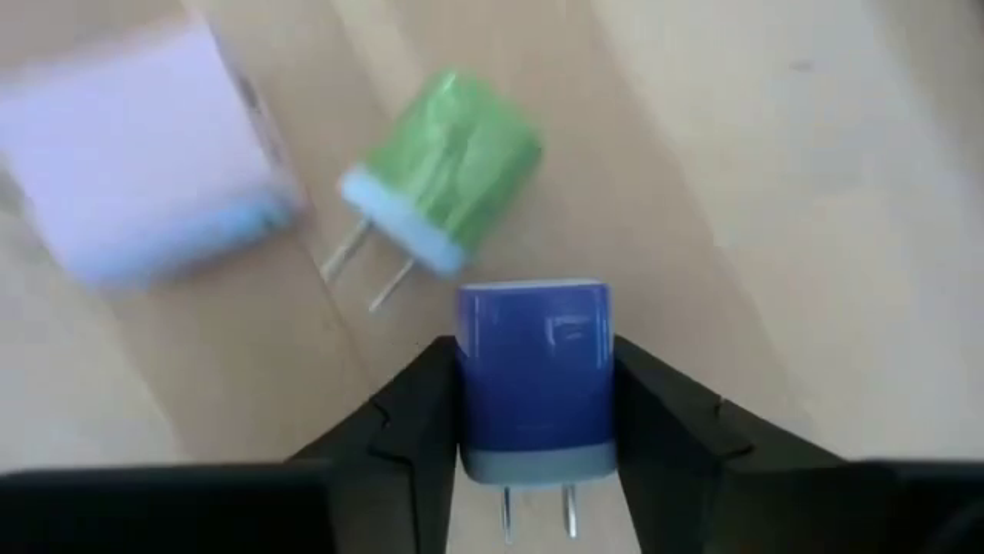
[request] Could you tell me the width of the blue charger @ [535, 370], in centimetres? Round it.
[reply] 3 cm
[request] I'd like to know the distance between the blue charger @ [535, 370] and the green charger @ [446, 154]. Measure in centimetres. Round it.
[reply] 4 cm
